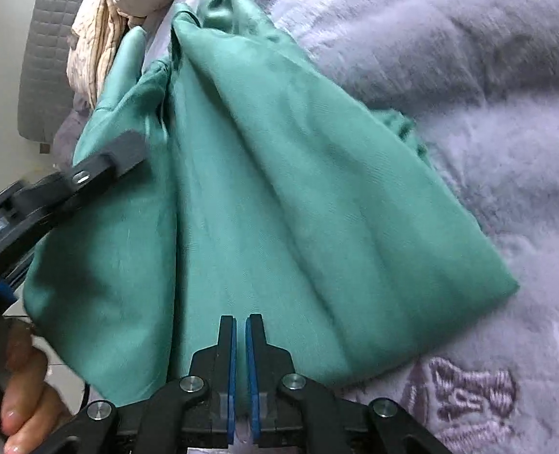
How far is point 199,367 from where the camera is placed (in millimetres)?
84

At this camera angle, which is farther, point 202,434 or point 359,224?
point 359,224

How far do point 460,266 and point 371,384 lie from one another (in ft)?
0.174

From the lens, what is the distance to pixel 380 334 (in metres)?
0.088

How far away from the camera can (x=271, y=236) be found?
12.7 centimetres

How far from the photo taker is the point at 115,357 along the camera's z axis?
119 millimetres

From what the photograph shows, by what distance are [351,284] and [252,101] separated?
83mm

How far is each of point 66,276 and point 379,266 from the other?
13.7cm

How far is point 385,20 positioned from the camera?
8.2 centimetres

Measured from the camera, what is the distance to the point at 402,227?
8.5 cm

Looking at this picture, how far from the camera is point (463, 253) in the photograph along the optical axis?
0.235ft

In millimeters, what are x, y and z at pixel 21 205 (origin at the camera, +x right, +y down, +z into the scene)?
(-102, -11, 86)

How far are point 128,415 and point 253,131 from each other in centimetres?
11.2

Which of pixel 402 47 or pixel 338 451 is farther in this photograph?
pixel 402 47

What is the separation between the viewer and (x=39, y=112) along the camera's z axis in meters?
1.228

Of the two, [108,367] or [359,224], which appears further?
[108,367]

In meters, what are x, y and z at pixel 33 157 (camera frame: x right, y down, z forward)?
(-1.700, -0.537, 1.523)

